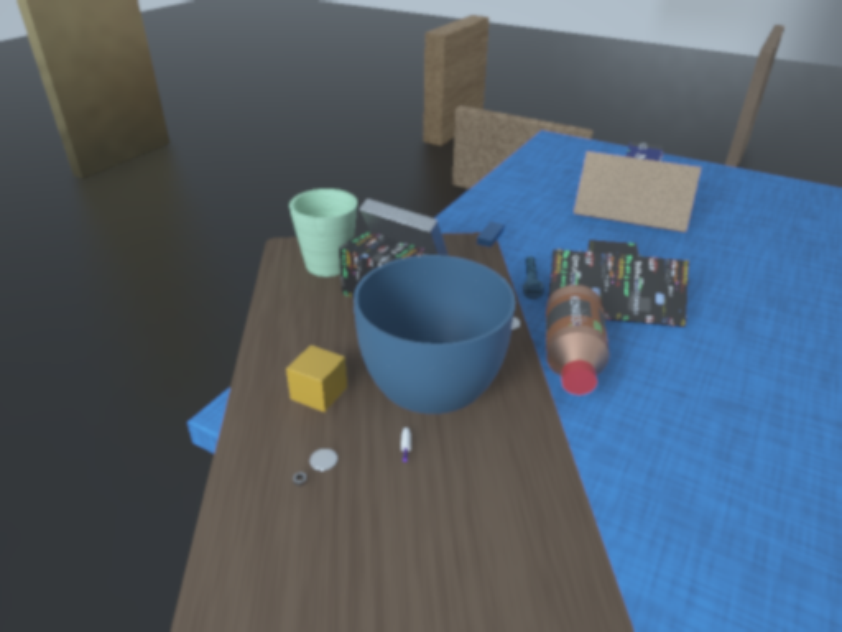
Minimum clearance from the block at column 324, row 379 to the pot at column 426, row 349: 1.5 centimeters
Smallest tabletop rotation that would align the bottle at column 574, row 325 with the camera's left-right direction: 81°
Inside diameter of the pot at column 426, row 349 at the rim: 13.6 centimeters
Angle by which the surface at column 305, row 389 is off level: 90°
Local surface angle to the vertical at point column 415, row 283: 4°
